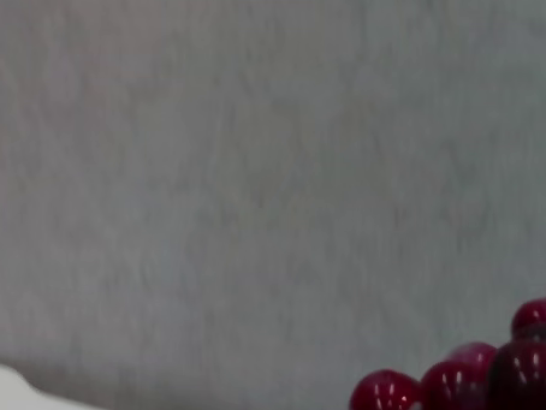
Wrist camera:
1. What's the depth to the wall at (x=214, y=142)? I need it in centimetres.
55.9cm.
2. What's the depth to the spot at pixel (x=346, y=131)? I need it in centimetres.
53.2cm.
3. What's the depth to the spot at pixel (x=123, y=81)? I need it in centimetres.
56.5cm.
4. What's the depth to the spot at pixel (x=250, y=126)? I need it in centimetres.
54.9cm.
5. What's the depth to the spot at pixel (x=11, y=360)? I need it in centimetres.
66.0cm.
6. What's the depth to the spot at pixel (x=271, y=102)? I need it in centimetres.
54.1cm.
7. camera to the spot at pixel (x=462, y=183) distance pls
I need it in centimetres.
52.2cm.
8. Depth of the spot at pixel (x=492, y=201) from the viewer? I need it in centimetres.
51.9cm.
